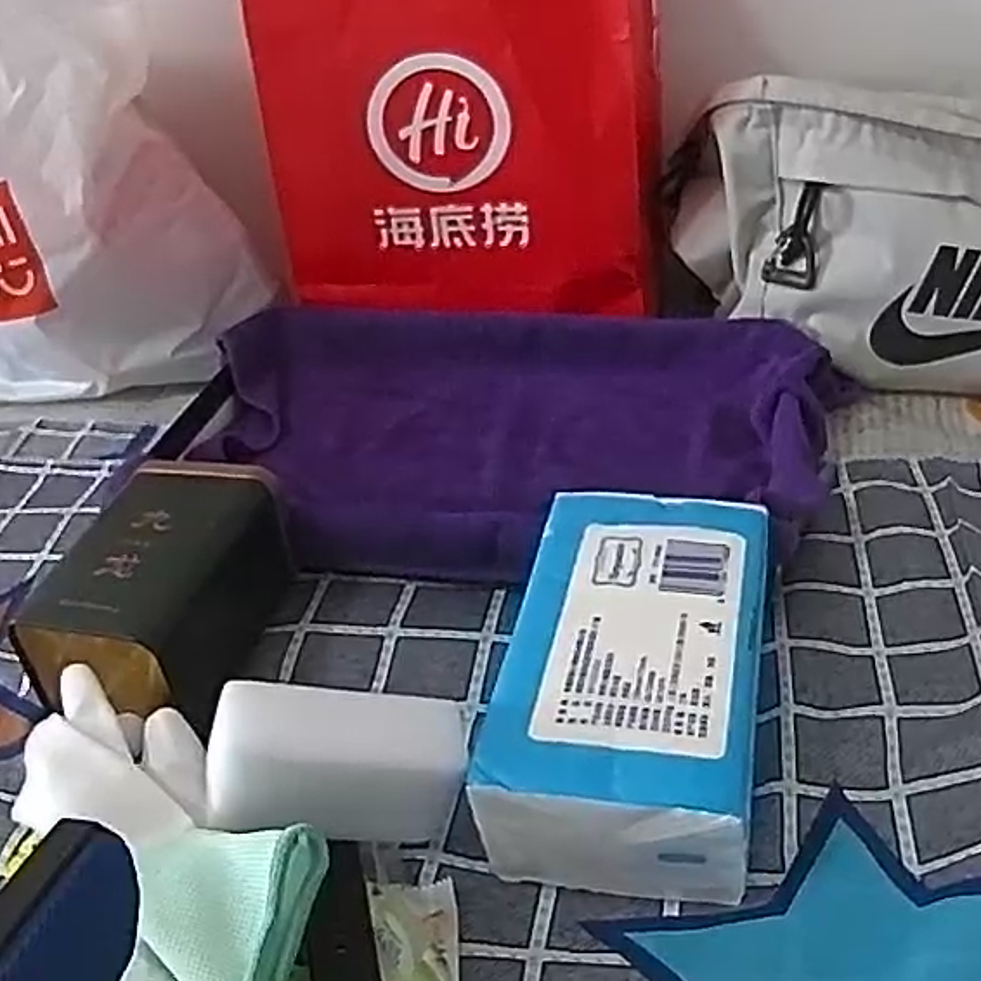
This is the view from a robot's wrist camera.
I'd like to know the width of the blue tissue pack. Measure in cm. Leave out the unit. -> 9.0
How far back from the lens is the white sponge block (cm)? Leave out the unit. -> 32.6
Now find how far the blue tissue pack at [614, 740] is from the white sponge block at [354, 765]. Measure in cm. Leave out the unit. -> 8.3
